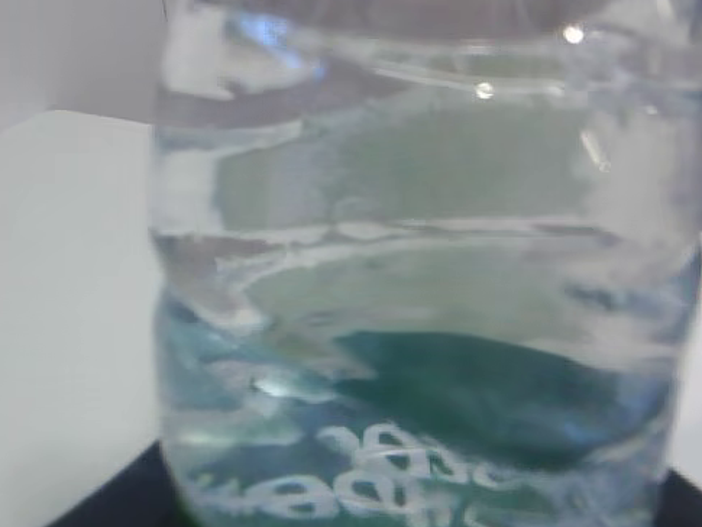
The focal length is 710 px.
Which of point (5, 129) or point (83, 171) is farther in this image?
point (5, 129)

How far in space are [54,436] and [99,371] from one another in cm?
6.9

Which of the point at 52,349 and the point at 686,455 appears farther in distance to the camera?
the point at 52,349

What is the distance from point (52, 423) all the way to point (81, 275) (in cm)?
19.8

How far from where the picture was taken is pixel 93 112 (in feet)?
3.886

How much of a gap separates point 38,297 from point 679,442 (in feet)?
1.838

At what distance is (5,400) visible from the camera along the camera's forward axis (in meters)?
0.564

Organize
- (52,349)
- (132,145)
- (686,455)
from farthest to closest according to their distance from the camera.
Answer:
1. (132,145)
2. (52,349)
3. (686,455)

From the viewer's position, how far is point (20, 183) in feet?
2.879

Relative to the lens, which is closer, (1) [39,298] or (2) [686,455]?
(2) [686,455]

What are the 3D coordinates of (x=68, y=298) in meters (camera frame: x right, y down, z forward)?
(-0.260, 0.032, 0.674)

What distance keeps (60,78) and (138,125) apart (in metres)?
0.186

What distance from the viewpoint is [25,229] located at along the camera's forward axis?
78.4 centimetres

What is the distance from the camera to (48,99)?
1095 millimetres

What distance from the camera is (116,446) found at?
20.57 inches

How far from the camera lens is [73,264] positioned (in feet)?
2.379

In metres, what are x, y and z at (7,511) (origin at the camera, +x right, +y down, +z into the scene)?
(-0.220, 0.159, 0.479)

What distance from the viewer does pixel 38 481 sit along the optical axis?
49.8 cm

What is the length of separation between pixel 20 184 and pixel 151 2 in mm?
520

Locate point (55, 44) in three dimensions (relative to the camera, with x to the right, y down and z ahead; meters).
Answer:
(-0.443, -0.330, 1.082)

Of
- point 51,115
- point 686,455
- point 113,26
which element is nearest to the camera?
point 686,455

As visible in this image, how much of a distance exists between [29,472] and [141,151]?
533 millimetres

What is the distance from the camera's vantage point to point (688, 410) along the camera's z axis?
0.550 m
